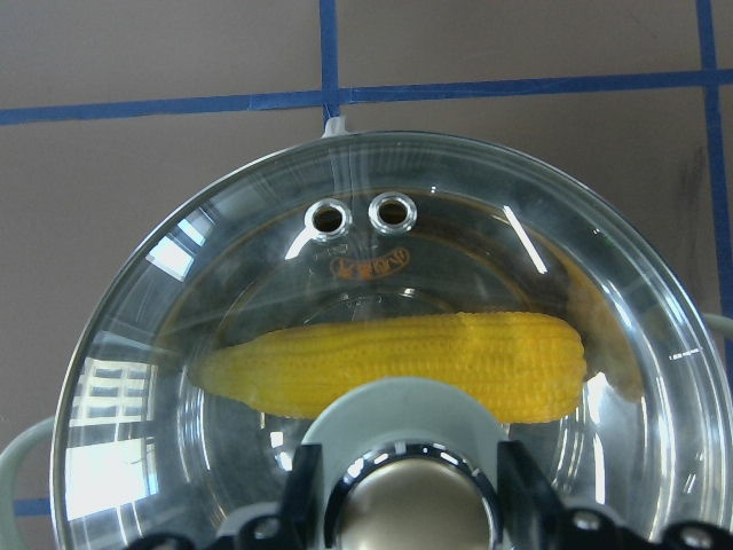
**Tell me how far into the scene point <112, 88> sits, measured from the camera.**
Approximately 33 centimeters

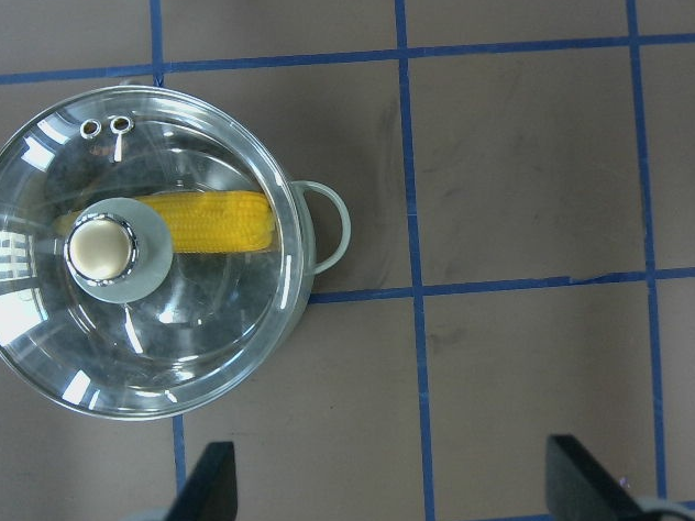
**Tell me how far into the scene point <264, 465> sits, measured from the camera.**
Approximately 49 centimeters

